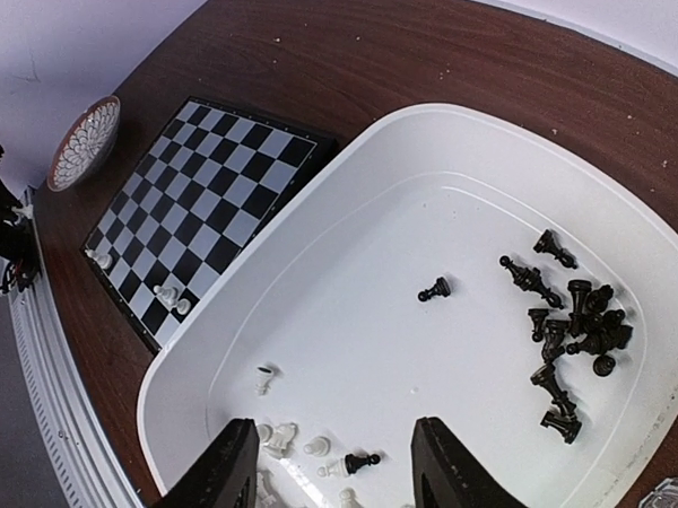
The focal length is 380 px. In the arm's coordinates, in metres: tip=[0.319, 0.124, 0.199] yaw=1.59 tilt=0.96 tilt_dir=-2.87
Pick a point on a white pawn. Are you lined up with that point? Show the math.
White pawn: pixel (103, 260)
Going straight down, the gripper lands at: (423, 426)
Error right in the image ≈ -0.366 m
Error up in the image ≈ 0.183 m
Image right, in the arm's axes = (cos(yaw), sin(yaw)) = (cos(1.59), sin(1.59)) = (-0.019, 1.000)
Image up, in the arm's axes = (-sin(yaw), cos(yaw)) = (-1.000, -0.019)
Move = error right × image right + error up × image up = -0.366 × (-0.019, 1.000) + 0.183 × (-1.000, -0.019) = (-0.176, -0.369) m
Goal = tip + move = (0.319, 0.124) + (-0.176, -0.369) = (0.143, -0.245) m
Length of the move = √((-0.176)² + (-0.369)²) = 0.409 m
Lined up (within 0.02 m)? 0.409 ≥ 0.02, so no
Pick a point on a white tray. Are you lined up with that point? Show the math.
White tray: pixel (444, 189)
Going straight down, the gripper lands at: (423, 426)
Error right in the image ≈ 0.040 m
Error up in the image ≈ 0.188 m
Image right, in the arm's axes = (cos(yaw), sin(yaw)) = (cos(1.59), sin(1.59)) = (-0.019, 1.000)
Image up, in the arm's axes = (-sin(yaw), cos(yaw)) = (-1.000, -0.019)
Move = error right × image right + error up × image up = 0.040 × (-0.019, 1.000) + 0.188 × (-1.000, -0.019) = (-0.189, 0.036) m
Goal = tip + move = (0.319, 0.124) + (-0.189, 0.036) = (0.130, 0.160) m
Length of the move = √((-0.189)² + 0.036²) = 0.192 m
Lined up (within 0.02 m)? 0.192 ≥ 0.02, so no
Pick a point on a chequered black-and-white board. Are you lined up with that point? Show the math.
Chequered black-and-white board: pixel (222, 169)
Going straight down, the gripper lands at: (423, 426)
Error right in the image ≈ -0.188 m
Error up in the image ≈ 0.267 m
Image right, in the arm's axes = (cos(yaw), sin(yaw)) = (cos(1.59), sin(1.59)) = (-0.019, 1.000)
Image up, in the arm's axes = (-sin(yaw), cos(yaw)) = (-1.000, -0.019)
Move = error right × image right + error up × image up = -0.188 × (-0.019, 1.000) + 0.267 × (-1.000, -0.019) = (-0.263, -0.193) m
Goal = tip + move = (0.319, 0.124) + (-0.263, -0.193) = (0.056, -0.069) m
Length of the move = √((-0.263)² + (-0.193)²) = 0.326 m
Lined up (within 0.02 m)? 0.326 ≥ 0.02, so no
